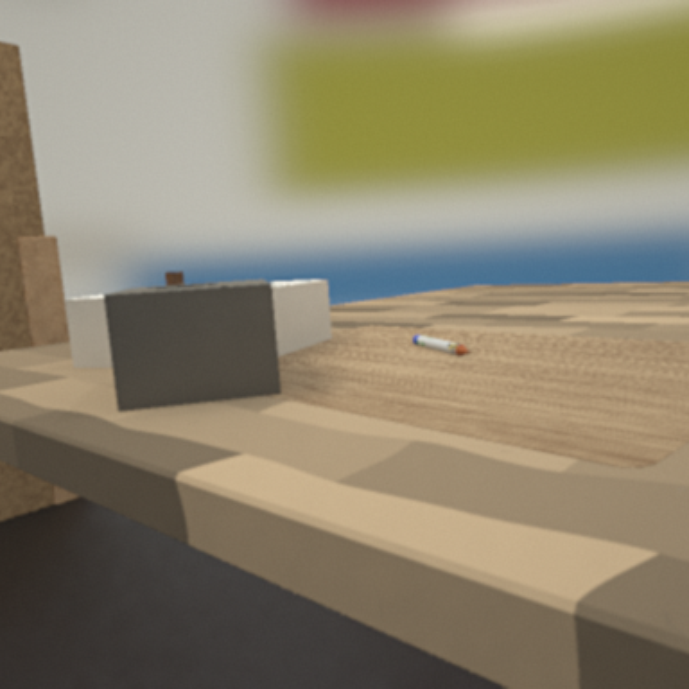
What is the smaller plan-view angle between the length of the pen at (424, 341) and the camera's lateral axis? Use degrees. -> 72 deg
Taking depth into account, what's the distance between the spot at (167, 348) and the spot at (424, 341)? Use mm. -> 225 mm
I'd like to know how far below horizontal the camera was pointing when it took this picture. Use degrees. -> 8 deg
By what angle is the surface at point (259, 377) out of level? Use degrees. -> 90 deg
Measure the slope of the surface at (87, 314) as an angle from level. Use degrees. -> 90 deg
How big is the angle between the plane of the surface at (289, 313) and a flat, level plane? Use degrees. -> 90 deg
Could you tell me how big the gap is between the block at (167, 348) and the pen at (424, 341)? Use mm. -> 128 mm
